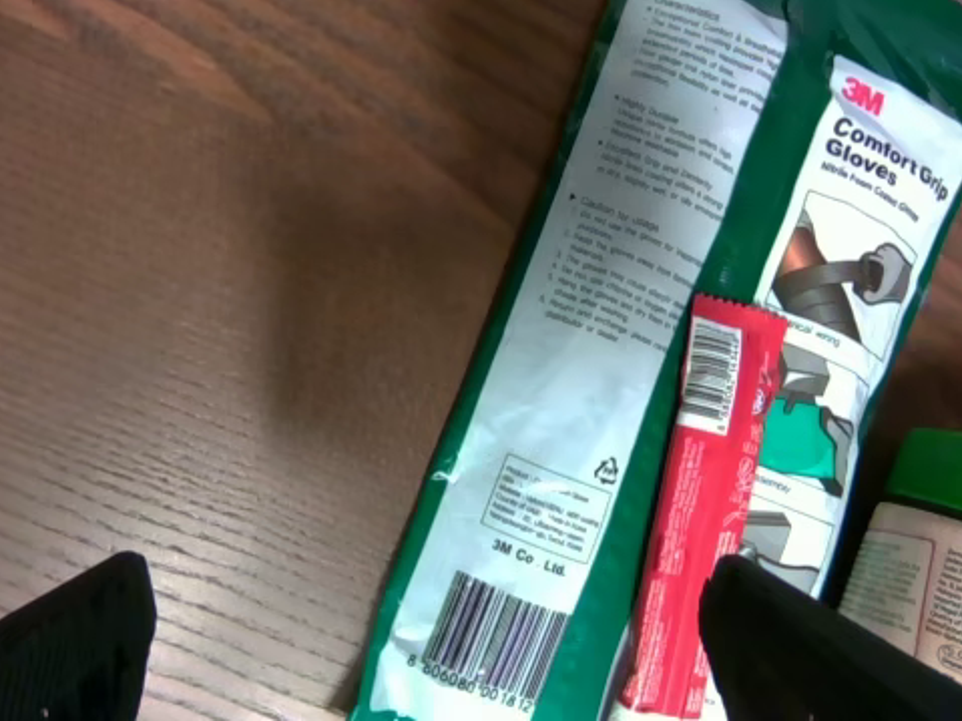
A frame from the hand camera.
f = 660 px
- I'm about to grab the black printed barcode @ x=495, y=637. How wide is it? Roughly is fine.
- 4 centimetres
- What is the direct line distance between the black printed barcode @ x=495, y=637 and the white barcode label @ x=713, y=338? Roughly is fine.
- 11 centimetres
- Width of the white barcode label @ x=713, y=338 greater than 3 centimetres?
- no
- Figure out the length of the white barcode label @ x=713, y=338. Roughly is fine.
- 3 centimetres
